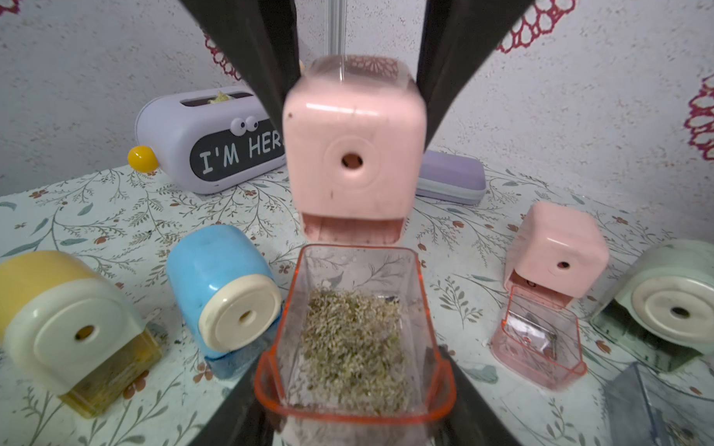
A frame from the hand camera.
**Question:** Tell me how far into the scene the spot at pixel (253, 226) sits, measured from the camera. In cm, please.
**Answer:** Approximately 31.7 centimeters.

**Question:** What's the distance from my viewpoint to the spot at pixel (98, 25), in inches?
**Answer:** The spot at pixel (98, 25) sits about 14.6 inches away.

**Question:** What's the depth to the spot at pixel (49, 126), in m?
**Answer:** I'd estimate 0.374 meters.

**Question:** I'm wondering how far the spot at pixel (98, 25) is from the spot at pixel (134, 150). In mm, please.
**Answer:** Best guess: 230 millimeters.

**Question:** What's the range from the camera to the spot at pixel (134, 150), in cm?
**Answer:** Looks like 30.4 centimeters.

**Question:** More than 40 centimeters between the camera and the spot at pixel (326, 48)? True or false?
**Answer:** true

